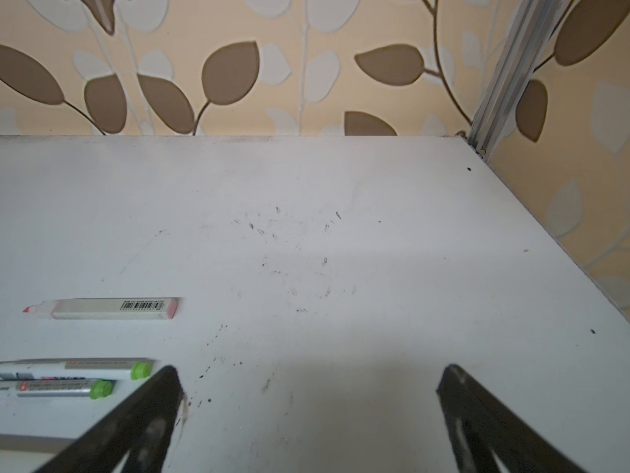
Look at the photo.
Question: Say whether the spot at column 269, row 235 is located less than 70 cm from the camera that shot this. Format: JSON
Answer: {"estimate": true}

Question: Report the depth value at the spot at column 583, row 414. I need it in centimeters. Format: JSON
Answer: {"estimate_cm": 17.3}

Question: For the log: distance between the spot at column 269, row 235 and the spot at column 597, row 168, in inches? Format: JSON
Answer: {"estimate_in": 14.8}

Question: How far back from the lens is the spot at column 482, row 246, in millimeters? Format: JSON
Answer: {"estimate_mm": 273}

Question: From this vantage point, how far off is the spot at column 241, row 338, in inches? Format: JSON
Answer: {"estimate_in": 8.0}

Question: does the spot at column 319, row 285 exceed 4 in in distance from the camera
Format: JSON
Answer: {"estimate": true}

